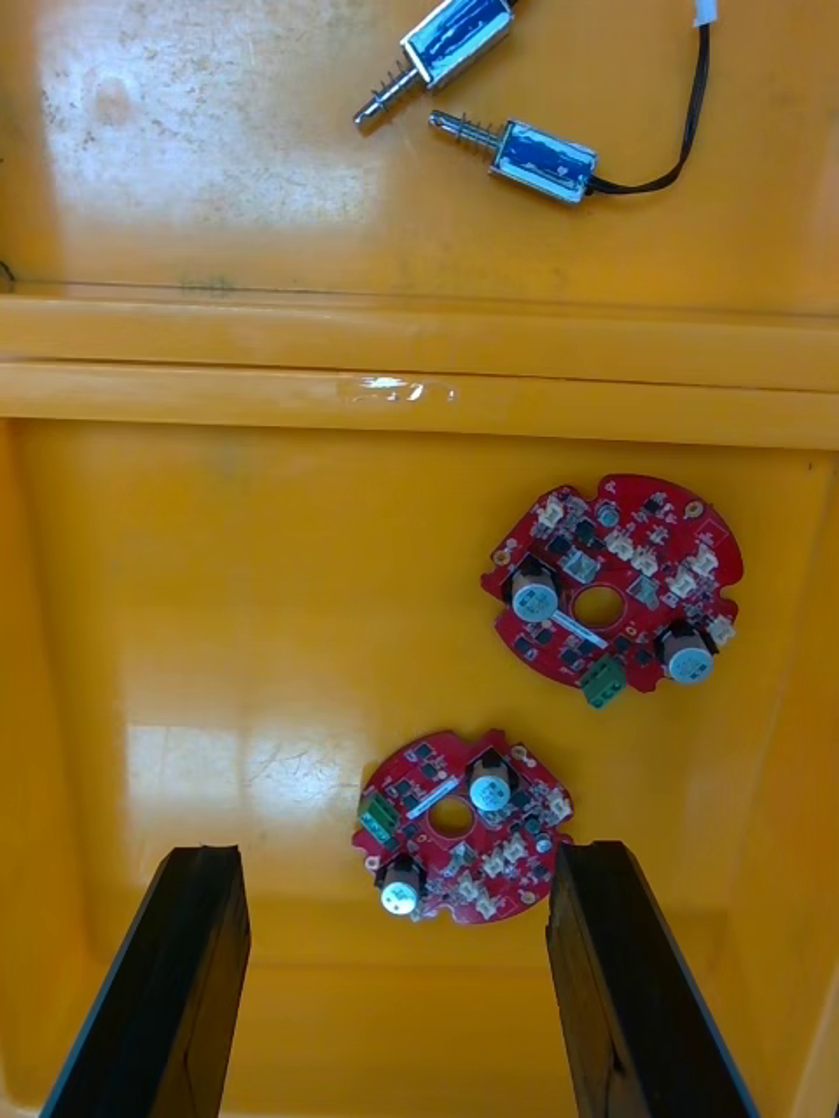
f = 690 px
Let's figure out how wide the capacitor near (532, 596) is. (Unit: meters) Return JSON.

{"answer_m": 0.016}

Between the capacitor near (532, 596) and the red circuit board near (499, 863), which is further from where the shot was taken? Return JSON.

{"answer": "red circuit board"}

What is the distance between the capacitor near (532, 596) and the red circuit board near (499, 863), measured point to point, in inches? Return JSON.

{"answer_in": 5.1}

